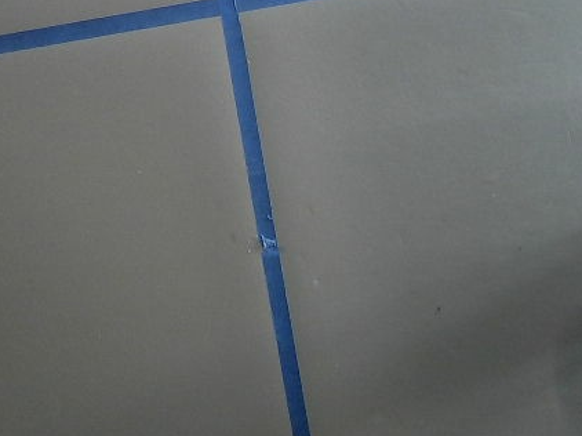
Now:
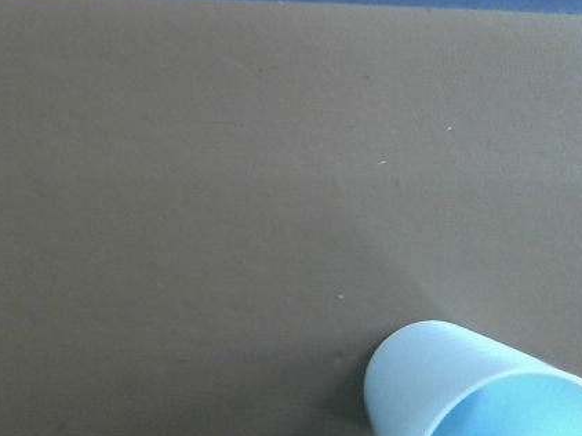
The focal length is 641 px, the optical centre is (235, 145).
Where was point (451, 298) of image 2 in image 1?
out of view
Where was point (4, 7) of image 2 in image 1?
[342, 8]
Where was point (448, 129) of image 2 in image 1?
out of view
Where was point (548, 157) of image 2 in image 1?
out of view
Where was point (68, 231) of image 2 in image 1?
[417, 166]
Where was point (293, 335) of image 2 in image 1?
out of view
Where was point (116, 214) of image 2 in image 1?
[451, 148]
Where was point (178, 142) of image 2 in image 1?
[489, 84]
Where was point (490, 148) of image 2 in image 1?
out of view
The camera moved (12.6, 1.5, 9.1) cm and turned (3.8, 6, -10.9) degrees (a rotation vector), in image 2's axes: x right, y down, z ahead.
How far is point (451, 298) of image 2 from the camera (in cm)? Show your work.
Same point in image 1: out of view, so can't triangulate
Depth by eye ≈ 28.3 cm
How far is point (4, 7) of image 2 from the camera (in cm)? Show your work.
Same point in image 1: (342, 8)
Lens distortion: small
Corrected for the turn = (342, 8) rotated by (-3.8, -6, 10.9) degrees = (293, 69)
Shift in x = 293 − 4 = 289 px
Pixels from centre = 293 − 235 = 58 px
Depth = (focal length × move right − pixels from centre × move ahead) ÷ shift = (641 × 12.6 − 58 × 9.1) ÷ 289 = (8076.6 − 527.8) ÷ 289 = 7548.8 ÷ 289 = 26.1 cm
